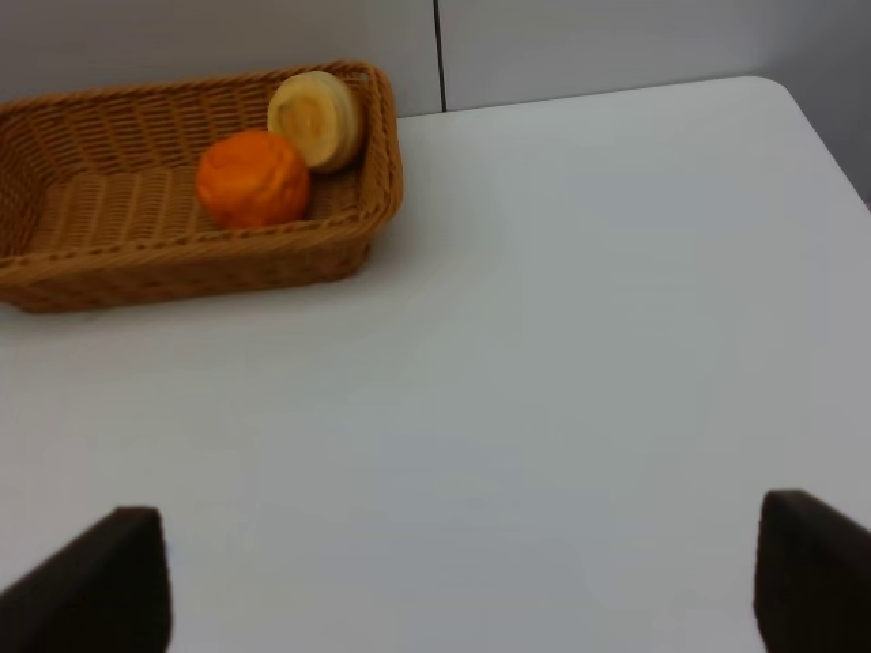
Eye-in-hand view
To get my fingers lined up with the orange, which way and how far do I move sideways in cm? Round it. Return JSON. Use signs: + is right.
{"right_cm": -12}
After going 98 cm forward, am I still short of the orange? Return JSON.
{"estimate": false}
